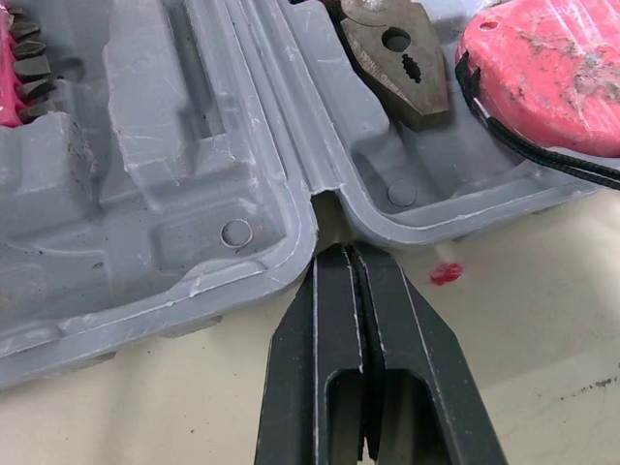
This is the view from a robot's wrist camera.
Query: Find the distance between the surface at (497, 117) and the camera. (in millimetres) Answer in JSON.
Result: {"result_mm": 105}
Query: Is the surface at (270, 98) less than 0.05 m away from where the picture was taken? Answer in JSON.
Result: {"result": false}
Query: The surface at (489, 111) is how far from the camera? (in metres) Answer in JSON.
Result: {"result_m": 0.11}
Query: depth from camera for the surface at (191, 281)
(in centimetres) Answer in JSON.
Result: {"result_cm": 8}
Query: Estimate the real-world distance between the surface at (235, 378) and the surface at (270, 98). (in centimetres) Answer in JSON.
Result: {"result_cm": 7}
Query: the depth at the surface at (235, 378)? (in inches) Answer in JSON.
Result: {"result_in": 4}
